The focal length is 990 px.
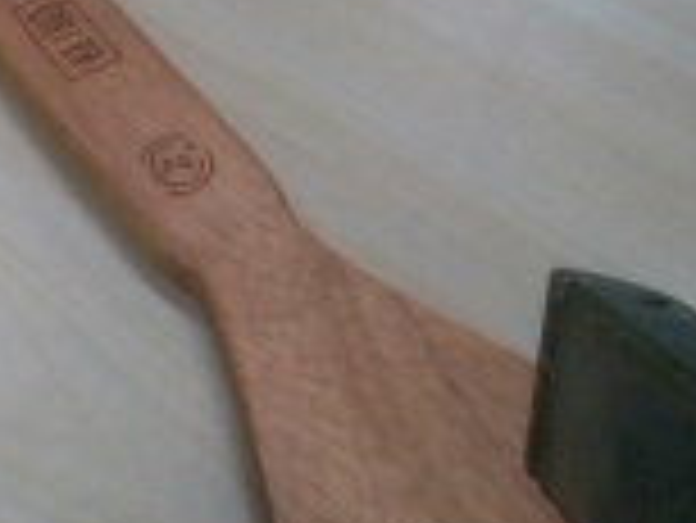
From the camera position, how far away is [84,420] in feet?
0.466

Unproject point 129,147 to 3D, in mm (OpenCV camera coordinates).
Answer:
(-36, -19, 159)

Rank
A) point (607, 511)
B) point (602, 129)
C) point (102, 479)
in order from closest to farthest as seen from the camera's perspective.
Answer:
point (607, 511) → point (102, 479) → point (602, 129)

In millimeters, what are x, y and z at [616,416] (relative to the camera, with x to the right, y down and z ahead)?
(23, 14, 94)

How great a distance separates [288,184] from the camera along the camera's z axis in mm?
173

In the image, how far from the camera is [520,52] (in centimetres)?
20.2

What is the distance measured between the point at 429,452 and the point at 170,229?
51mm

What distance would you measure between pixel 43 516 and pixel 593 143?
12.0cm

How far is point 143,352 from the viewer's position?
0.150 meters

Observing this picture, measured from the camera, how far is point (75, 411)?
0.468ft

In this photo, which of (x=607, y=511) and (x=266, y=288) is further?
(x=266, y=288)

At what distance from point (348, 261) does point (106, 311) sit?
0.038 metres

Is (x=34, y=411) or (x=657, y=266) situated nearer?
(x=34, y=411)

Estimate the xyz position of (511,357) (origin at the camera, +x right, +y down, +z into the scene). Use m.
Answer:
(0.023, 0.014, 0.156)

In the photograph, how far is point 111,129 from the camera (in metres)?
0.160

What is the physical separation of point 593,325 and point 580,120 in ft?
0.348

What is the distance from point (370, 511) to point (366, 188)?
6.0cm

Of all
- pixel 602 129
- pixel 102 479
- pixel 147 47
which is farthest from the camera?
pixel 602 129

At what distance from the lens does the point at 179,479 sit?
142 mm

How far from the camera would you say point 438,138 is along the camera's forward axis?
0.186 metres

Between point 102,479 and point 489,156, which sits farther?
point 489,156

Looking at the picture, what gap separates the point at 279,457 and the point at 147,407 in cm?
2.2

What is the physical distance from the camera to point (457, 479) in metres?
0.145
